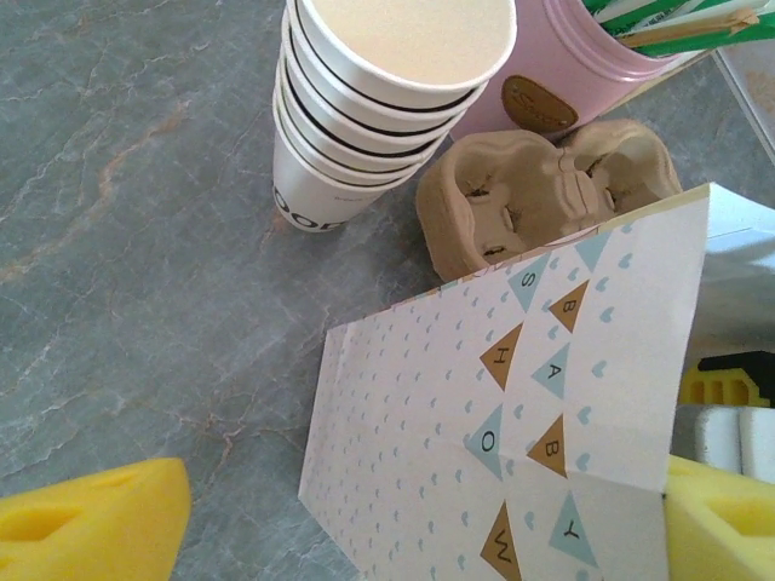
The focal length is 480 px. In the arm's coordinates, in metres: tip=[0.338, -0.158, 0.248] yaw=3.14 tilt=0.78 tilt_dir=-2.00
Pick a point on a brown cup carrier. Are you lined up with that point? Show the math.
Brown cup carrier: at (504, 194)
Spot straight below the gripper: (255, 427)
Error right in the image ≈ 0.172 m
Error up in the image ≈ 0.169 m
Image right, in the arm's axes = (cos(yaw), sin(yaw)) = (cos(3.14), sin(3.14)) = (-1.000, 0.002)
Image up, in the arm's axes = (-sin(yaw), cos(yaw)) = (-0.002, -1.000)
Move = error right * image right + error up * image up = 0.172 * (-1.000, 0.002) + 0.169 * (-0.002, -1.000) = (-0.172, -0.169) m
Goal = tip + move = (0.338, -0.158) + (-0.172, -0.169) = (0.166, -0.327) m
Length of the move = sqrt((-0.172)^2 + (-0.169)^2) = 0.241 m
Lined up (within 0.02 m)? 0.241 >= 0.02, so no
